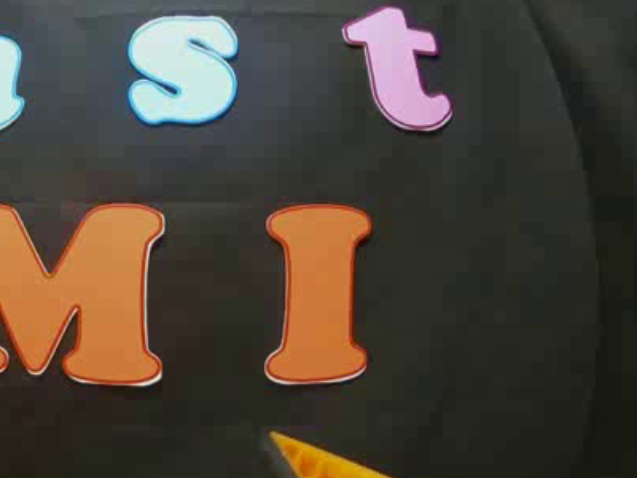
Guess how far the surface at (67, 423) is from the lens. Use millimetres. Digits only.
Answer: 685
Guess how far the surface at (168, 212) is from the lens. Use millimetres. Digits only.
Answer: 777
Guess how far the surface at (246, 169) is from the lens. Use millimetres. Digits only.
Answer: 814
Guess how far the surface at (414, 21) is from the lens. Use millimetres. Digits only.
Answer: 932
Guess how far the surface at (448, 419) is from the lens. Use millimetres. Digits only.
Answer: 794
